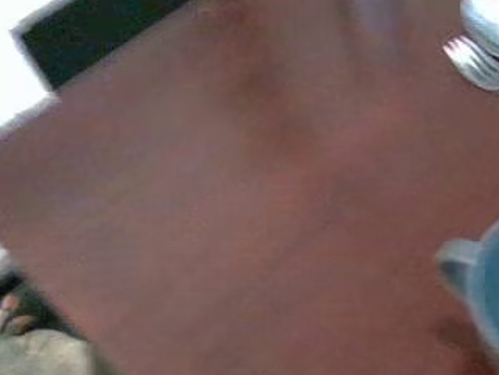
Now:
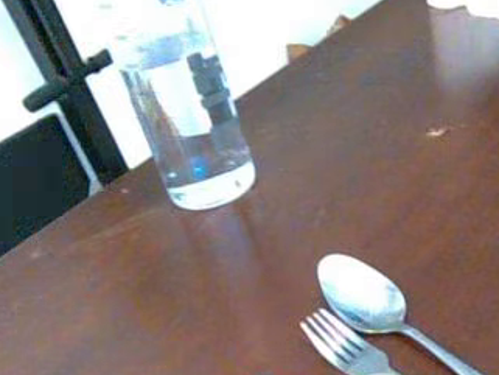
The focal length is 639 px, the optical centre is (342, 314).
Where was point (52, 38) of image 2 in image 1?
out of view
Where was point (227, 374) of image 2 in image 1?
[383, 86]
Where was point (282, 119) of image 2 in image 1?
out of view
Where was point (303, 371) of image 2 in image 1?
[448, 83]
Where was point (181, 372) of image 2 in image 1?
[343, 87]
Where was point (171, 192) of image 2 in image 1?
out of view
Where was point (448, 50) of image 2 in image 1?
out of view
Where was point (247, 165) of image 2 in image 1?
out of view
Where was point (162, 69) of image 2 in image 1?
out of view
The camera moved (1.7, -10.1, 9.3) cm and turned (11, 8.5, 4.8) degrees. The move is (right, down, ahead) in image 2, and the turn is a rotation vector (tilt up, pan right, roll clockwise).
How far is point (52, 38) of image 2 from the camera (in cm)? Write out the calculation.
Same point in image 1: out of view, so can't triangulate
Estimated depth ≈ 105.1 cm
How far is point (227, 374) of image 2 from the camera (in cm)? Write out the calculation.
Same point in image 1: (383, 86)
Lens distortion: small
With the camera's turn undone = (383, 86) rotated by (-11, -8.5, -4.8) degrees = (275, 218)
Shift in y = 218 - 374 = -156 px
Pixels from centre = 218 - 314 = -96 px
Depth = (focal length * move down - pixels from centre * move ahead) / shift = (639 * (-10.1) - (-96) * 9.3) / (-156) = (-6453.9 - (-892.8)) / (-156) = -5561.1 / (-156) = 35.6 cm
